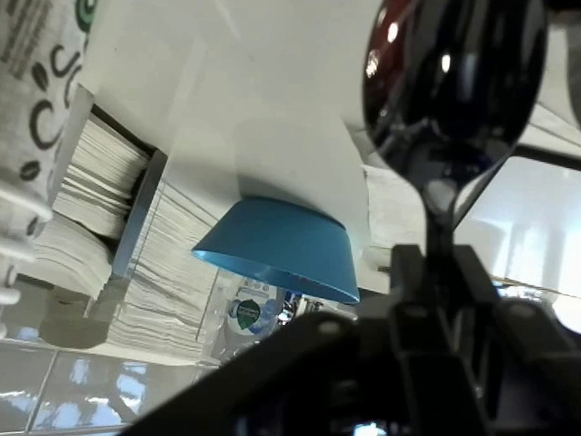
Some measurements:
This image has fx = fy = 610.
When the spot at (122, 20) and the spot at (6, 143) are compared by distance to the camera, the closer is the spot at (6, 143).
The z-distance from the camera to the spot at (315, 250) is 54.7 centimetres.
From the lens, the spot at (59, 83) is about 17.2 centimetres away.
